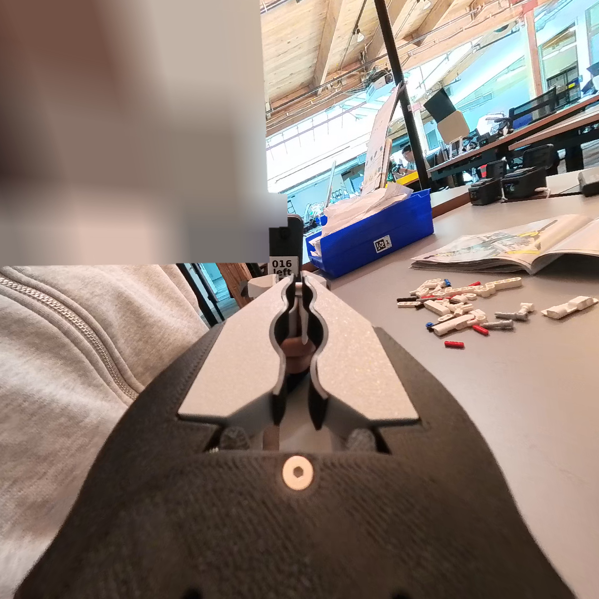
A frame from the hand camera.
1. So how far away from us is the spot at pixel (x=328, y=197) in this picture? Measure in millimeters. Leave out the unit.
2435
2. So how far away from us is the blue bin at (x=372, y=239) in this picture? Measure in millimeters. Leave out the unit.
587
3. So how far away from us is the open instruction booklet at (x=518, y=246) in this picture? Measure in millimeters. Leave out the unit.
314
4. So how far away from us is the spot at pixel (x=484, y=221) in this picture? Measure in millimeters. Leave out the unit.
530
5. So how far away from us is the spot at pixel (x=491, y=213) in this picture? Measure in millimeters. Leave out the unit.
564
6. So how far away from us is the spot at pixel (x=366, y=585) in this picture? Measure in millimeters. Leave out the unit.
38
